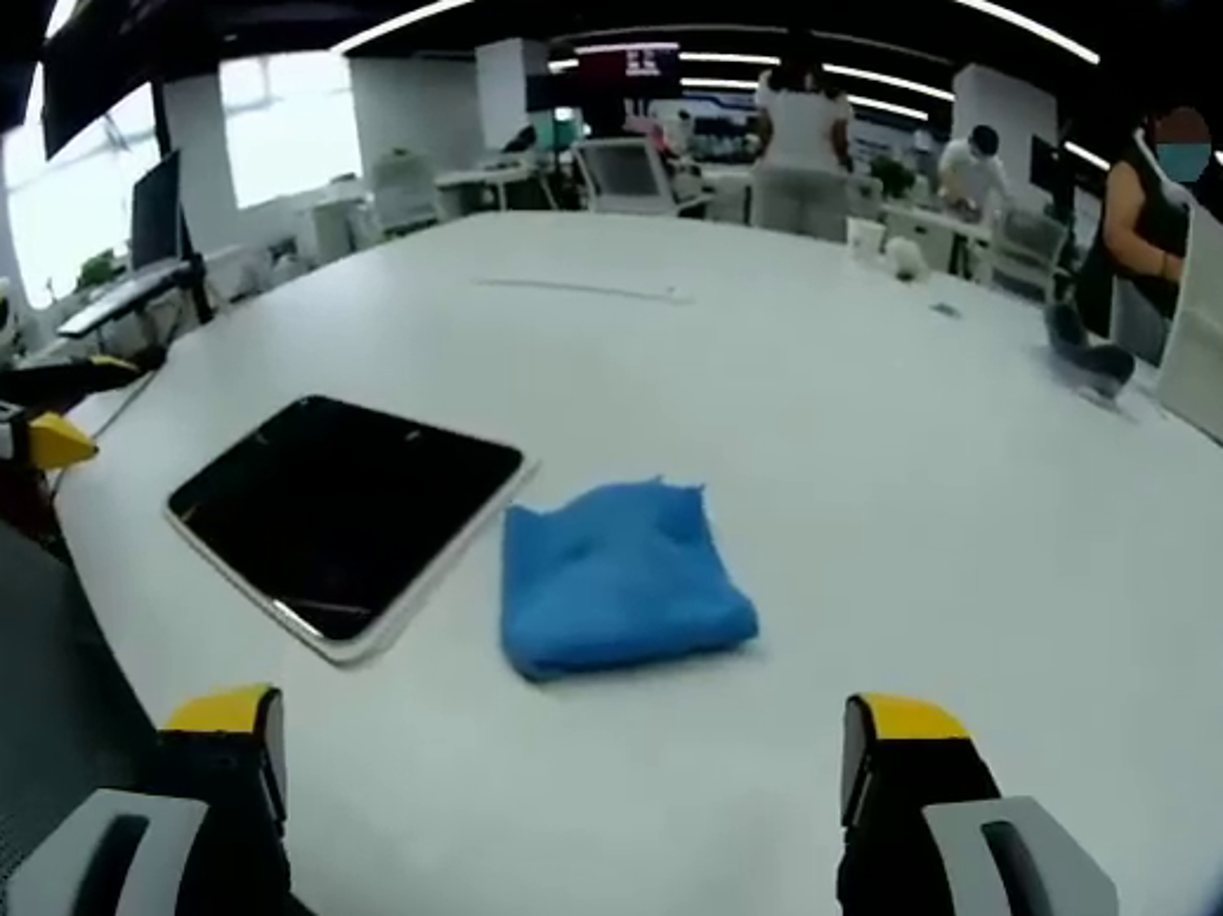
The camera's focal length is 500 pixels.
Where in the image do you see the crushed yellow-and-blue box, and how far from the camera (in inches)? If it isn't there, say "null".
null
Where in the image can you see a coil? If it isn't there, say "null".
null
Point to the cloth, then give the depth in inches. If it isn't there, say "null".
(619, 577), 7.7 inches
